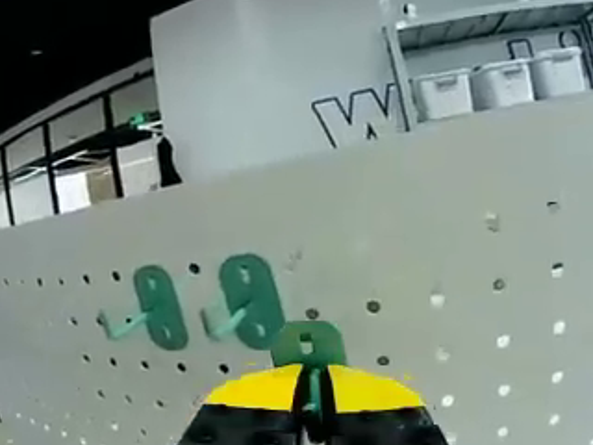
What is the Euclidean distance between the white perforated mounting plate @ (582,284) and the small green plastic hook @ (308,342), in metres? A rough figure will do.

0.11 m

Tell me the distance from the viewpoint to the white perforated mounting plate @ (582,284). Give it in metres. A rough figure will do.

0.13 m

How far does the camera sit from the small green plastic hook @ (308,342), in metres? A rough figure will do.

0.13 m

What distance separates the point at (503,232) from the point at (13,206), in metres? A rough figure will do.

5.32 m

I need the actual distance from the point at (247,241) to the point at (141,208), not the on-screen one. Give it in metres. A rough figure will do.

0.06 m

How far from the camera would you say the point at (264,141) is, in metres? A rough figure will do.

2.66 m

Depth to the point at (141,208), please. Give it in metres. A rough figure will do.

0.18 m

